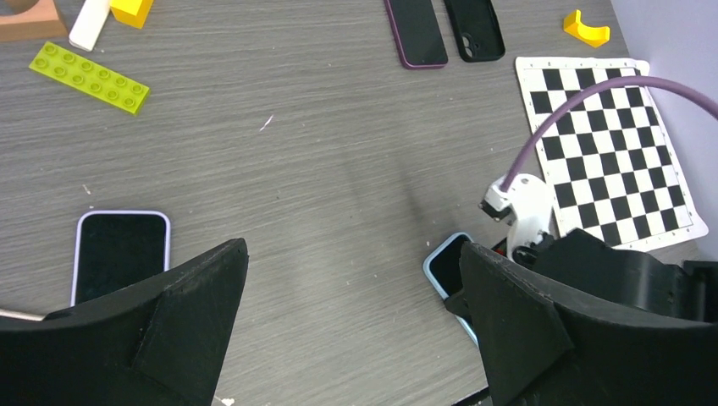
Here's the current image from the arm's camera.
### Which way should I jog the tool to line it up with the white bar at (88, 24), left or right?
Left.

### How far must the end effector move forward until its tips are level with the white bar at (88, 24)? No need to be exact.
Around 0.29 m.

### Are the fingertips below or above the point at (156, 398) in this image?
Above.

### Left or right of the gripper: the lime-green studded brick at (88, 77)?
Left.

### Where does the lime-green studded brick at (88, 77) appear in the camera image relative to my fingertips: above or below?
Above.

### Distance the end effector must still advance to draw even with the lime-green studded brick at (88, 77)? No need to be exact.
Around 0.24 m.

